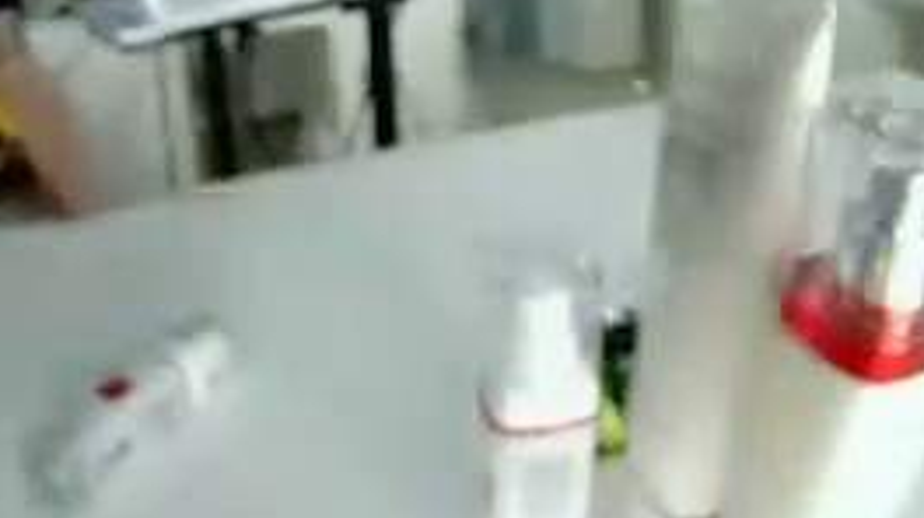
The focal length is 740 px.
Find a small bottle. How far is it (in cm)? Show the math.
Position in the image: (540, 393)
Edge pixels: (488, 444), (593, 444)
Span in the image = 593 - 488 = 105 px
Actual span ~ 2.7 cm
Depth = focal length * actual span / span in the image = 740 * 2.7 / 105 = 19.0 cm
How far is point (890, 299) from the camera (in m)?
0.130
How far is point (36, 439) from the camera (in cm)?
29.0
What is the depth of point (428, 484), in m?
0.270
